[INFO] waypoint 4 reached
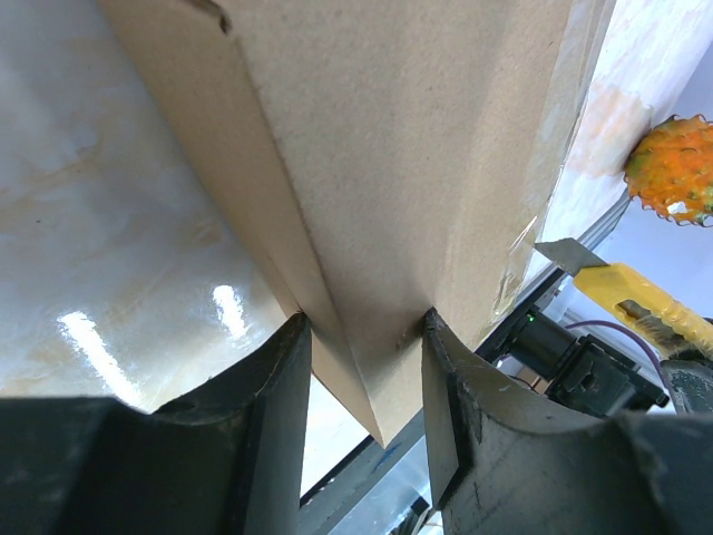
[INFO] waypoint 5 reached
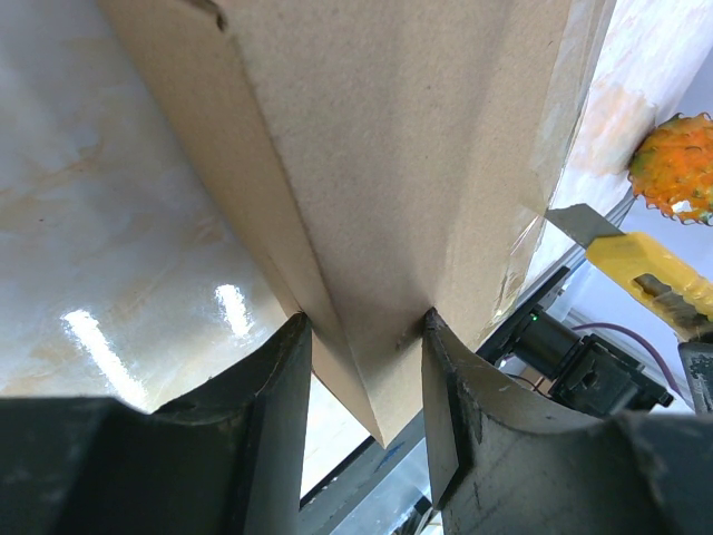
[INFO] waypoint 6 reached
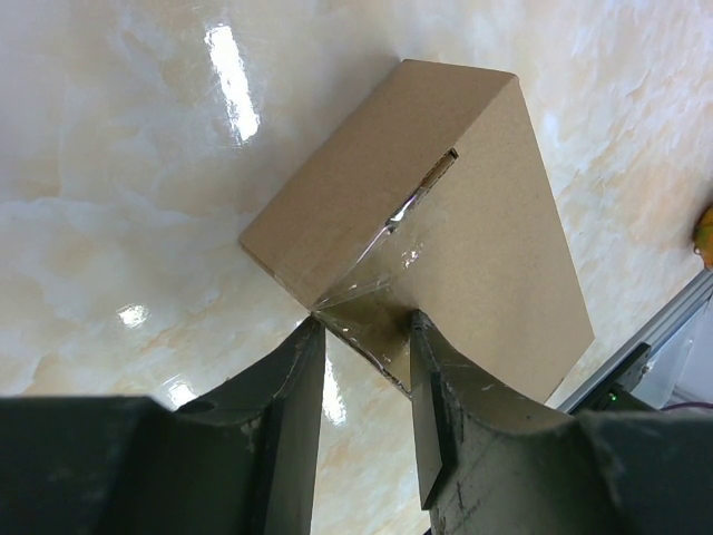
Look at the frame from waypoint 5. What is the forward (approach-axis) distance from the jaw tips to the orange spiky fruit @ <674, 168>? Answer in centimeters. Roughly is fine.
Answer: 28 centimeters
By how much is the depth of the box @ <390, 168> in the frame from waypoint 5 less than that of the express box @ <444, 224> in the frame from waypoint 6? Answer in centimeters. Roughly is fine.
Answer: 6 centimeters
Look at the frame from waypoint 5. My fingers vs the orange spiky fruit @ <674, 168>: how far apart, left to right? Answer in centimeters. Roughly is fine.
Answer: 31 centimeters right
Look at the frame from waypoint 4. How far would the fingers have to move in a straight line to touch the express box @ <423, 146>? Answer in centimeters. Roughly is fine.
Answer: 8 centimeters
